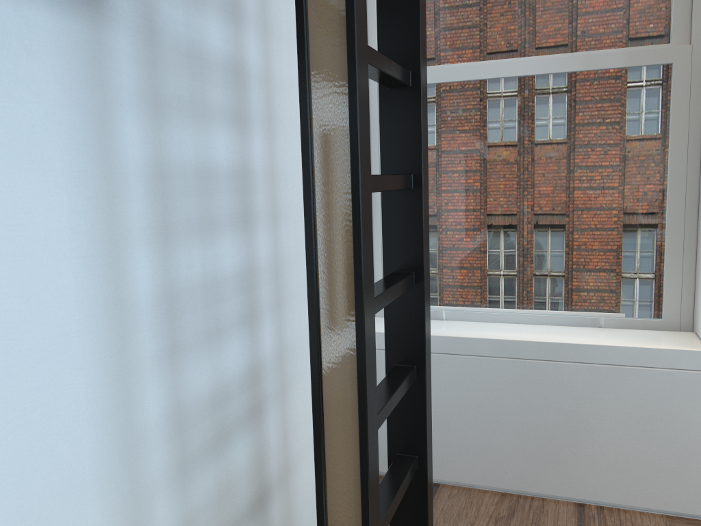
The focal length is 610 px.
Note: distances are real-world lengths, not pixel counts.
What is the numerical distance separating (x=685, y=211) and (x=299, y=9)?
6.73 ft

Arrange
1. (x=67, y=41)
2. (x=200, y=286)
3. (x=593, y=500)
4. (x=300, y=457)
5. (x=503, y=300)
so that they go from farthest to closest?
(x=503, y=300) → (x=593, y=500) → (x=300, y=457) → (x=200, y=286) → (x=67, y=41)

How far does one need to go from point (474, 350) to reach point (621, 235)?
0.81 meters

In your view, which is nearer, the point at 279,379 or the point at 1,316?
the point at 1,316

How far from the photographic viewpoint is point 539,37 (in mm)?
2657

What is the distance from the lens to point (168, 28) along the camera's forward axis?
145cm

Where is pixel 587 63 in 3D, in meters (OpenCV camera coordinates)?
(1.00, -0.84, 2.57)

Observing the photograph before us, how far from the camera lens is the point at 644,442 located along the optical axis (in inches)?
94.2

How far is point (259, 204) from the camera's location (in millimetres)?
1890

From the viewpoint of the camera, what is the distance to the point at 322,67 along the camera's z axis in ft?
3.76

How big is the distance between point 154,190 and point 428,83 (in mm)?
1751

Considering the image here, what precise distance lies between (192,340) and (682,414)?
189cm

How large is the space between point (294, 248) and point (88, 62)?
1039 millimetres

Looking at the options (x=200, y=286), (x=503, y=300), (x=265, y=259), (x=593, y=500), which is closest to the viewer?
(x=200, y=286)

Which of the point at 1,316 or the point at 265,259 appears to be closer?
the point at 1,316

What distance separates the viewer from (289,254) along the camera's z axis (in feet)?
6.90

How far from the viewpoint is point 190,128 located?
1538 millimetres

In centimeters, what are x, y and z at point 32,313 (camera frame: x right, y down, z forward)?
(-57, 9, 109)

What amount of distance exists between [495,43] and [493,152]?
48cm

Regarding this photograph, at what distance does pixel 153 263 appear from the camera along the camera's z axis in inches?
55.4

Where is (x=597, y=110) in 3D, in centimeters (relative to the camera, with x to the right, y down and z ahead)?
(105, -65, 259)

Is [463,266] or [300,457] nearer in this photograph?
[300,457]

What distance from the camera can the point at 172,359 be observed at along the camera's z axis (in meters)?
1.48
